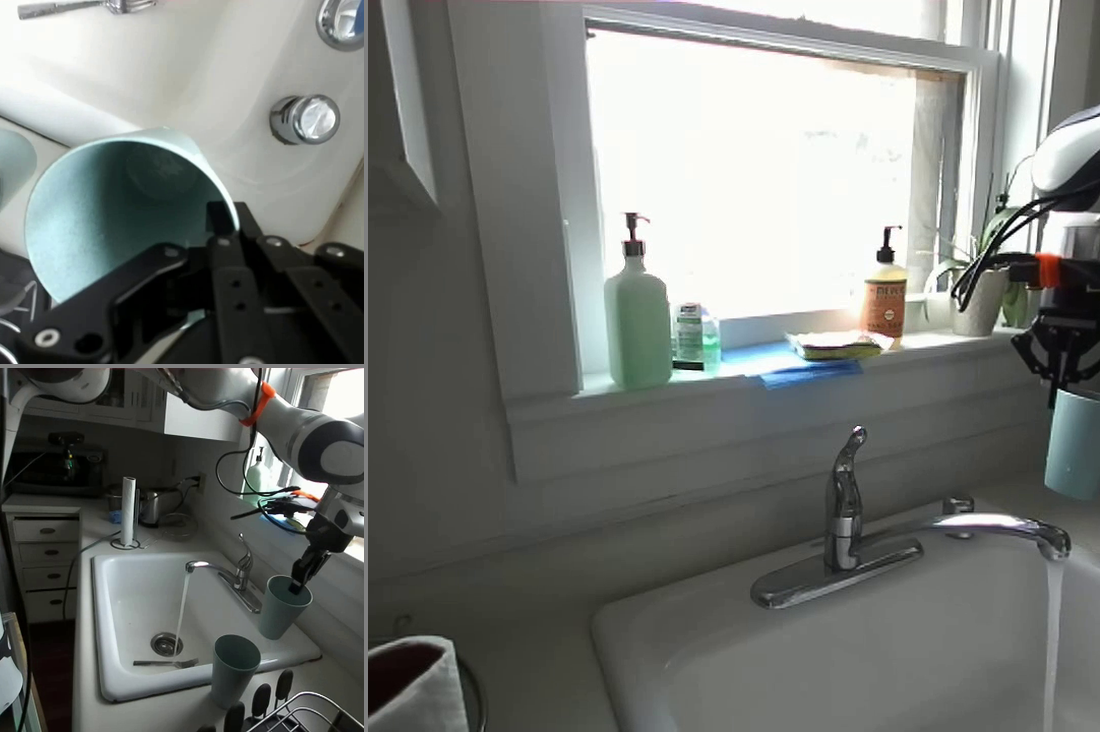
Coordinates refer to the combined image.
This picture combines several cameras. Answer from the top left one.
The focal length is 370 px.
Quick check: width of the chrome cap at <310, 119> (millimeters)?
Around 39 millimeters across.
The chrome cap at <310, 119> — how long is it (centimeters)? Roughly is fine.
Roughly 6 centimeters at its longest.
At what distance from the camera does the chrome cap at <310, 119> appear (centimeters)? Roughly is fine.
Somewhere near 30 centimeters.
